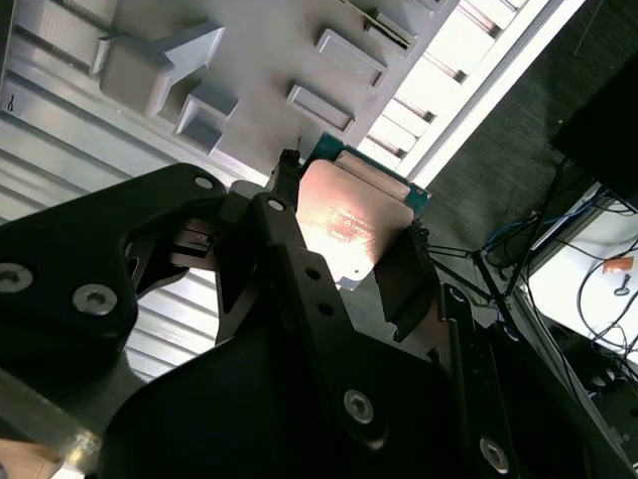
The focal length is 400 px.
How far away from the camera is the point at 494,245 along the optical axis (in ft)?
4.225

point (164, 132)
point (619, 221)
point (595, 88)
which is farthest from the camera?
point (619, 221)

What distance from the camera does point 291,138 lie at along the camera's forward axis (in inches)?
13.84

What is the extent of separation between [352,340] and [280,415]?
1.9cm

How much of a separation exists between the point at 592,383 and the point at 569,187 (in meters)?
0.987

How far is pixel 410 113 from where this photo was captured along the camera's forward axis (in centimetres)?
34.4

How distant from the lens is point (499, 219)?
4.524ft

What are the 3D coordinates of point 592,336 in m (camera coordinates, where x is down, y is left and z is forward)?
(0.363, -1.024, 1.490)

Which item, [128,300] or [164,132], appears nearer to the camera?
[128,300]

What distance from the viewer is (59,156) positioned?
1.223 feet

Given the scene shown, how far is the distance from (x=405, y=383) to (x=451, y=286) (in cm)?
5.0

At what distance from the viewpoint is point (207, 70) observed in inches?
12.66

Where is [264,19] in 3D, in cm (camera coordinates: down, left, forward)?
(-16.7, 4.1, 30.0)

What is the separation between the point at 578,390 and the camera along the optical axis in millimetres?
1005

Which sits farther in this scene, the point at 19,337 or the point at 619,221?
the point at 619,221

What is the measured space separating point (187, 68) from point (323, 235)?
0.191m

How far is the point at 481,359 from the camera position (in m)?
0.090

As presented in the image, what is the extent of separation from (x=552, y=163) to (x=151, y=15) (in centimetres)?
129.1

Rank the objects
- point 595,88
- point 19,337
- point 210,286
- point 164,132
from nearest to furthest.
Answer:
1. point 19,337
2. point 164,132
3. point 210,286
4. point 595,88

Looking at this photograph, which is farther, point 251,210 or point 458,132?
point 458,132

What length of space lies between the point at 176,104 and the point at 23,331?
1.053 ft

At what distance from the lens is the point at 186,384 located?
6.1 cm

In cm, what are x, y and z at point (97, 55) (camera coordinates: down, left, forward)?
(-13.1, 15.9, 28.1)
